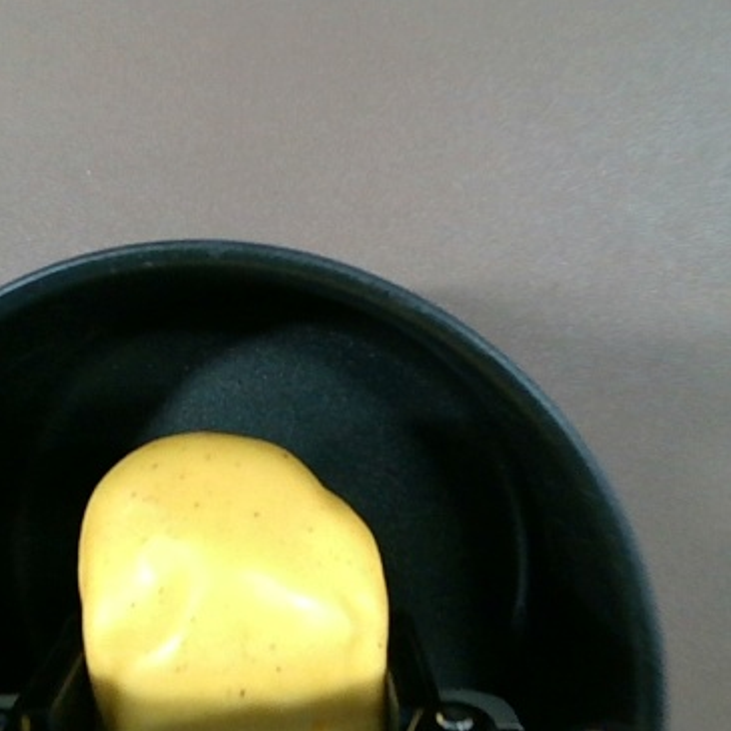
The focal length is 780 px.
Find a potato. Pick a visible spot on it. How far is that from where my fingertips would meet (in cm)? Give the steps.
Where the fingertips would meet: pixel (240, 647), depth ≈ 16.4 cm
Potato: pixel (235, 633), depth ≈ 12.4 cm
Forward = object depth − fingertip depth = 12.4 − 16.4 = -4.0 cm
Right of the fingertips ≈ 0.2 cm
Down from the fingertips ≈ -1.7 cm
Distance = √(forward² + right² + down²) = √((-4.0)² + 0.2² + (-1.7)²) = 4.4 cm
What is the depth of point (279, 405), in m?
0.220
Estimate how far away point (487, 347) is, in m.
0.132
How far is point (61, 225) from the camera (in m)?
0.227
